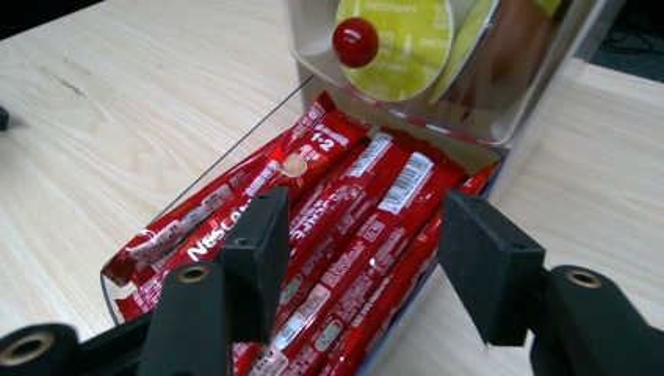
the red knob distance from lens: 12.1cm
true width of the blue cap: Not in the image
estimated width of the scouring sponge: Not in frame
